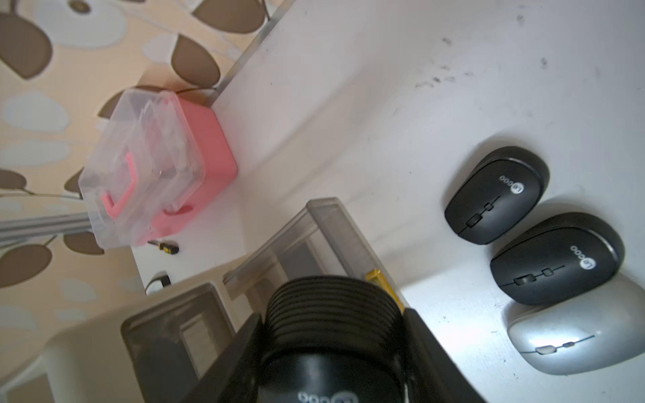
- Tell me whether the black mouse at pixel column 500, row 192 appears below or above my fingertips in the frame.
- Above
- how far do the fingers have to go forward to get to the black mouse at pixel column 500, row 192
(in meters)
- 0.128 meters
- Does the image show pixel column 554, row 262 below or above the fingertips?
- Above
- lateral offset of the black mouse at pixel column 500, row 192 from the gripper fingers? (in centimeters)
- Right by 16.0 centimeters
